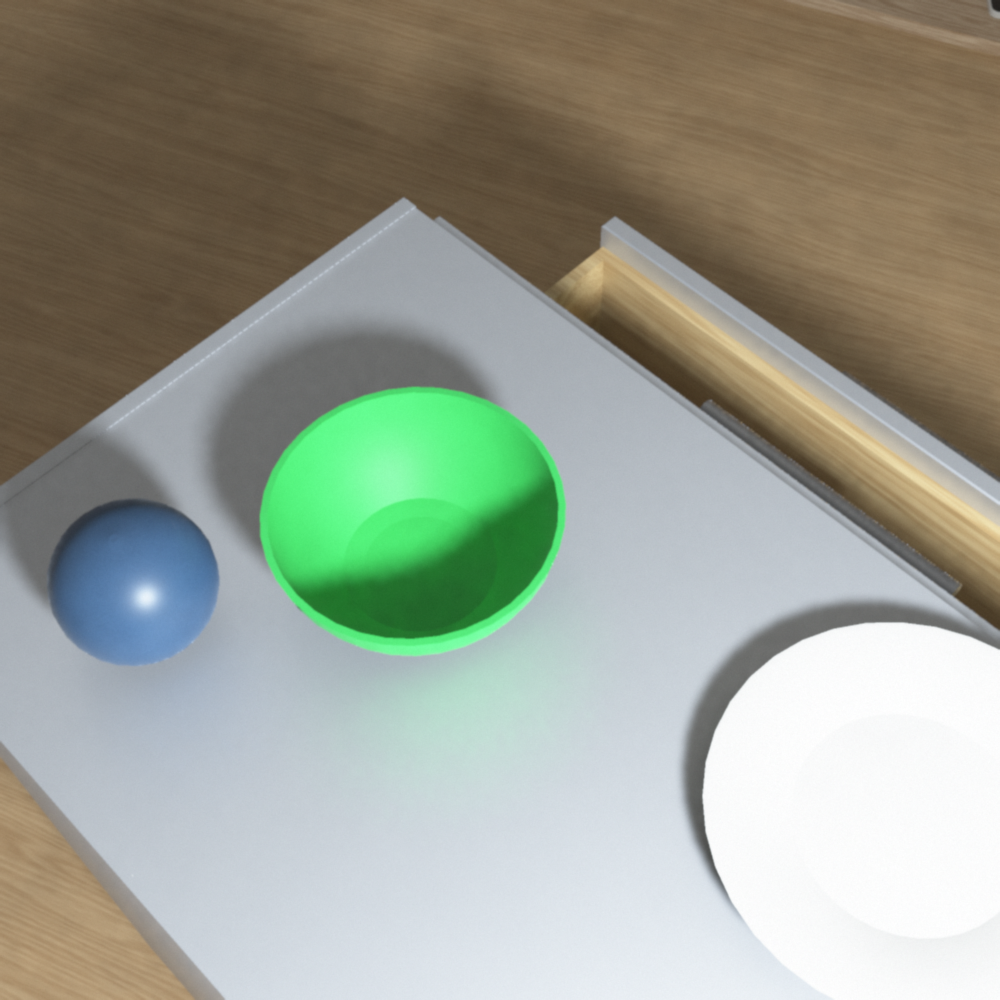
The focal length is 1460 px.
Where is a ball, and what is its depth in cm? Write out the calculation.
Position in the image: (133, 582)
Edge pixels: (72, 642), (192, 522)
Apparent span = √((192 - 72)² + (642 - 522)²) = 170 px
True span ≈ 6.6 cm
Distance from the camera = focal length · true span / apparent span = 1460 · 6.6 / 170 = 56.7 cm
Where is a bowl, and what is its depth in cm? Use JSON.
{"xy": [413, 520], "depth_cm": 63.9}
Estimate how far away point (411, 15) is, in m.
1.644
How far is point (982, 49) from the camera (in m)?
1.588
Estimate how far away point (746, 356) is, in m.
0.859
